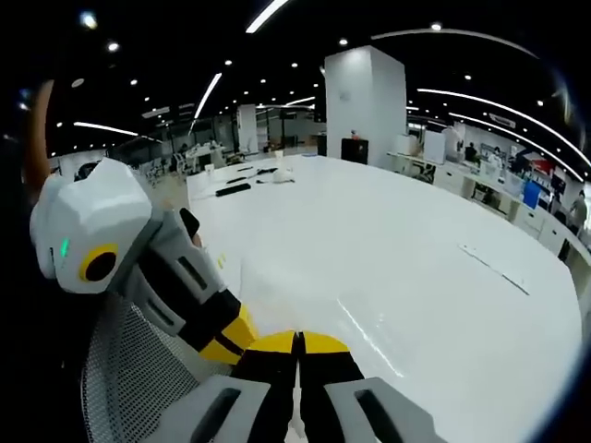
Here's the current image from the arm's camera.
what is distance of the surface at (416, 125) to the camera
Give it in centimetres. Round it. 366
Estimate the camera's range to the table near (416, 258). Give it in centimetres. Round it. 38
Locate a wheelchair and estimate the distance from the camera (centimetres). No wheelchair in this image.
